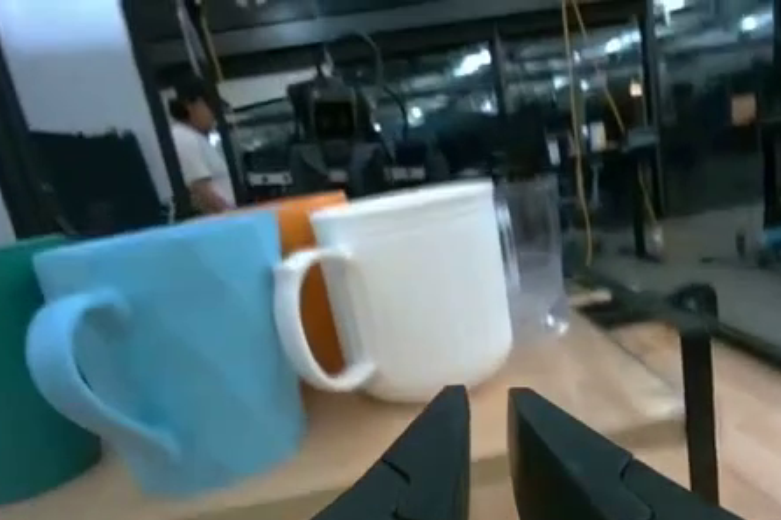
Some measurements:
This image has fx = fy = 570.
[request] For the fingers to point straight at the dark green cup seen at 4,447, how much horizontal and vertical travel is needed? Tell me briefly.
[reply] Move 19.0 centimeters to the left and 7.6 centimeters down.
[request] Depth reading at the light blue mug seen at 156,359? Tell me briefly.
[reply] It's roughly 19.5 centimeters from the lens.
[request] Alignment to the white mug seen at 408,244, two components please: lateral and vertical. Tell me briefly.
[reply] It needs 2.6 centimeters to the left and 0.0 centimeters up.
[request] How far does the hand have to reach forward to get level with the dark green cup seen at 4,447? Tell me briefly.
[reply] Approx. 9.9 centimeters.
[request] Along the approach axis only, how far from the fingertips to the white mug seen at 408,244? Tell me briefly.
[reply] About 12.9 centimeters along the axis.
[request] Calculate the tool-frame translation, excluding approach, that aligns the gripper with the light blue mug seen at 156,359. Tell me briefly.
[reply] Go 11.0 centimeters to the left and 2.8 centimeters down.
